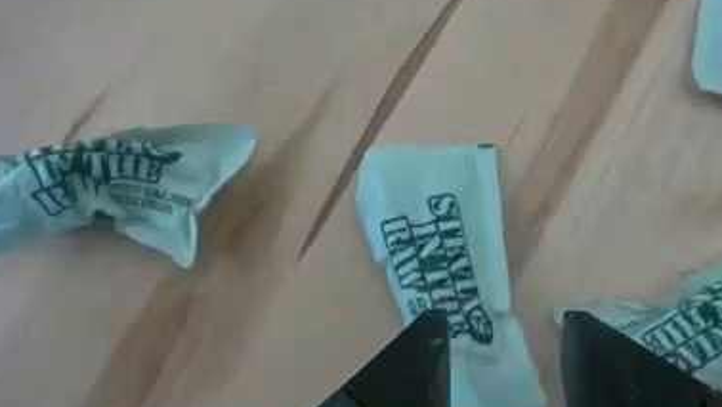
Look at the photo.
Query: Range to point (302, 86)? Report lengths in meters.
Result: 0.143
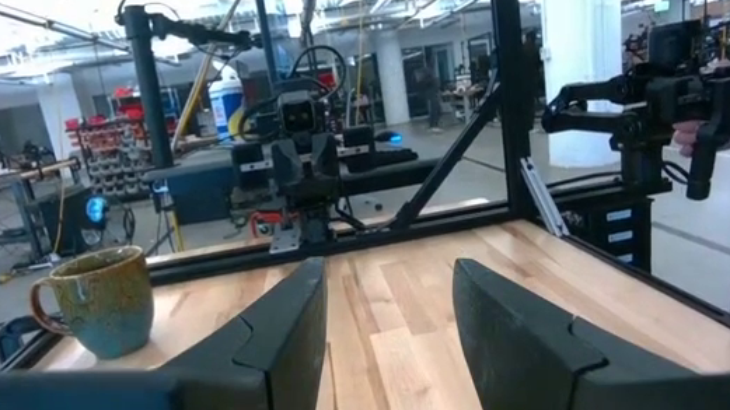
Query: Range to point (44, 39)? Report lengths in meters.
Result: 4.100
